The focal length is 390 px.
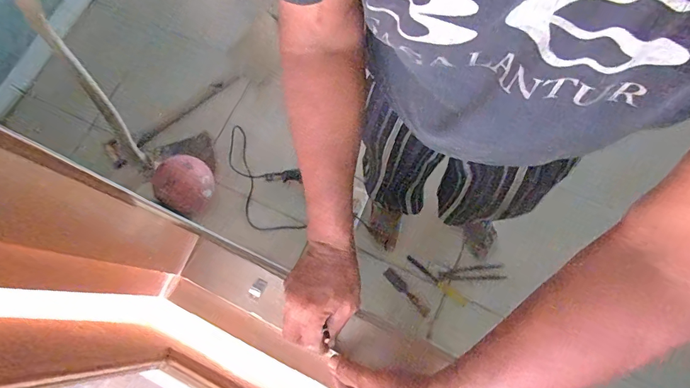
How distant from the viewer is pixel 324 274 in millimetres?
449

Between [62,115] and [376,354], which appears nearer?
[376,354]

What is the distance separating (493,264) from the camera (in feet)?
4.36

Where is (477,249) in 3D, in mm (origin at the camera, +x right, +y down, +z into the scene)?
(455, 189, 1347)

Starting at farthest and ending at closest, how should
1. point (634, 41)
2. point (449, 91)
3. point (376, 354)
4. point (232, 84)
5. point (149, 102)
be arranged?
point (232, 84) → point (149, 102) → point (376, 354) → point (449, 91) → point (634, 41)

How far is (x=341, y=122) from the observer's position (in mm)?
444

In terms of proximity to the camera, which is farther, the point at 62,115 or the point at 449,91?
the point at 62,115

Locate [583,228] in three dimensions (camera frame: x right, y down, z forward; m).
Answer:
(0.753, 0.108, 1.236)

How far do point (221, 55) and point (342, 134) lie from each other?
1.41m

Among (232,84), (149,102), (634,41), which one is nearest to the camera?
(634,41)

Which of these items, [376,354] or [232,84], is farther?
[232,84]

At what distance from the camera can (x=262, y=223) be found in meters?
1.45

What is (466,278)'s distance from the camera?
1.34 m

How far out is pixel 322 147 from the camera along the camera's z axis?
1.457 feet

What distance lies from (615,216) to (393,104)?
1.05 m

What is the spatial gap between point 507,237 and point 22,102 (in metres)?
1.78

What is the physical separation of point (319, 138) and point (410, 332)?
103.4 centimetres

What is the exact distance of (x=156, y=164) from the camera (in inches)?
59.81

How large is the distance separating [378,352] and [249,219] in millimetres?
642

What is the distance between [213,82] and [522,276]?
4.621 feet

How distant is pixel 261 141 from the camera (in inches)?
59.25

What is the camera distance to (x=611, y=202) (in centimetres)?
119.7

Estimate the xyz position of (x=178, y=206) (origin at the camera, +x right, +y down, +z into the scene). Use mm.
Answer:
(-548, 40, 1290)
